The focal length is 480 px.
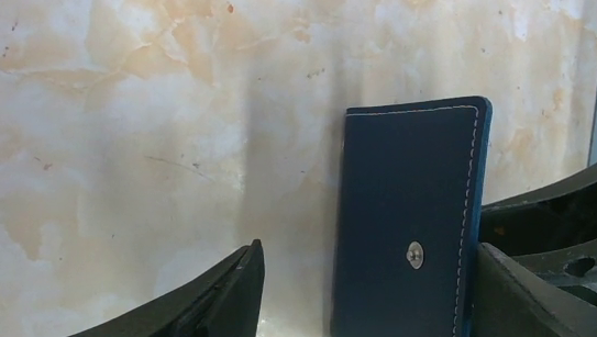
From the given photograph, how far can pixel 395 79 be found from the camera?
8.61 inches

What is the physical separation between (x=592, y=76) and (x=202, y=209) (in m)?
0.274

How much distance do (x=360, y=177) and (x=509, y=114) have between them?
12.5 centimetres

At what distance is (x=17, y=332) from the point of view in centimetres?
15.3

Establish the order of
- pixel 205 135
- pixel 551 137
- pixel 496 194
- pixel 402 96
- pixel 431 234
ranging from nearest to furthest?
pixel 431 234, pixel 205 135, pixel 402 96, pixel 496 194, pixel 551 137

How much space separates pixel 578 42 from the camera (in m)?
0.291

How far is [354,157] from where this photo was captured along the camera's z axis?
0.192 meters

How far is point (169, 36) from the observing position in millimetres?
171

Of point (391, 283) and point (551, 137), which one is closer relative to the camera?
point (391, 283)

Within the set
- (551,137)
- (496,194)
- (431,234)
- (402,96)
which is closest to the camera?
(431,234)

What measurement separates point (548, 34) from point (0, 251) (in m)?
0.289

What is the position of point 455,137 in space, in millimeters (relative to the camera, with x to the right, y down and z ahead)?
(48, -9, 140)

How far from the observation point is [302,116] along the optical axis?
0.644 ft

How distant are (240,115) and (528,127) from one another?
179 mm

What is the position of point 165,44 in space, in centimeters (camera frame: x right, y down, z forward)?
(-4.4, -4.2, 17.0)

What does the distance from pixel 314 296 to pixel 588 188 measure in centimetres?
11.9

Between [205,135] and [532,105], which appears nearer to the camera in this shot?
[205,135]

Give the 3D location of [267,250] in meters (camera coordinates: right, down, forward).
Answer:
(-0.012, 0.033, 0.191)

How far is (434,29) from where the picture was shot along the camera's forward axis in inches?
9.04

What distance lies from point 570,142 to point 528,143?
0.152 feet

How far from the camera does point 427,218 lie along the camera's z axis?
0.149m

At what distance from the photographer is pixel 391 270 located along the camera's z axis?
0.165 metres

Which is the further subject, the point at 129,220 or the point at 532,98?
the point at 532,98
